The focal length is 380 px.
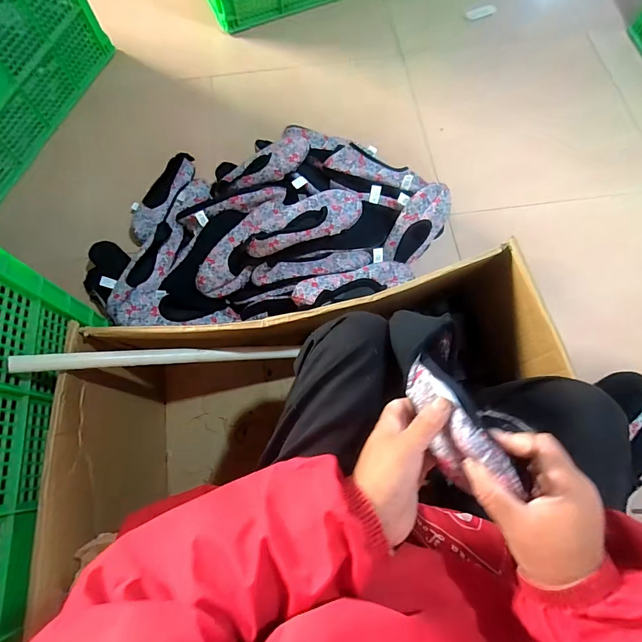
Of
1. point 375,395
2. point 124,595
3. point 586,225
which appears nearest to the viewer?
point 124,595

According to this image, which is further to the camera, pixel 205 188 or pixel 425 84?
pixel 425 84

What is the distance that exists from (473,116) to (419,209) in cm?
48.5

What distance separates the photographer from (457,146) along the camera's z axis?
1.07 metres

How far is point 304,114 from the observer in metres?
1.23

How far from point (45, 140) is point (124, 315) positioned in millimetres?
733

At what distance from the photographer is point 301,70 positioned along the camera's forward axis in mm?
1246

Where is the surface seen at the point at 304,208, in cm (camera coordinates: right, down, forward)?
(-3.6, -23.6, 80.5)

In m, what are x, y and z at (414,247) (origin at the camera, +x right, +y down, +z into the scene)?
(0.209, -0.164, 0.857)

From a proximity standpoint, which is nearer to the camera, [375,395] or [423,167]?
[375,395]

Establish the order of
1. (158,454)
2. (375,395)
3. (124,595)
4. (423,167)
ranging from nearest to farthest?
(124,595), (375,395), (158,454), (423,167)

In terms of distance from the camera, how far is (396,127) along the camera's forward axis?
115.7 centimetres

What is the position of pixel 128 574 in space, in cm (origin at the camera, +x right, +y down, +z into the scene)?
(-14.2, 18.7, 28.4)

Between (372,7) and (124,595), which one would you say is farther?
(372,7)

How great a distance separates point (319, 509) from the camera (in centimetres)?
29.3

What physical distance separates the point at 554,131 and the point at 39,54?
1.37 m

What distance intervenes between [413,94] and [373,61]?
0.19 metres

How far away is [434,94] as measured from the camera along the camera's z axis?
46.07 inches

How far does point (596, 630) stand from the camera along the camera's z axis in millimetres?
254

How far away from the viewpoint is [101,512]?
0.61 m

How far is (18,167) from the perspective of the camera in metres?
1.06

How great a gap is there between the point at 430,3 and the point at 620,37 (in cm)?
63.7

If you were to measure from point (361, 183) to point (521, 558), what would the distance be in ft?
2.66
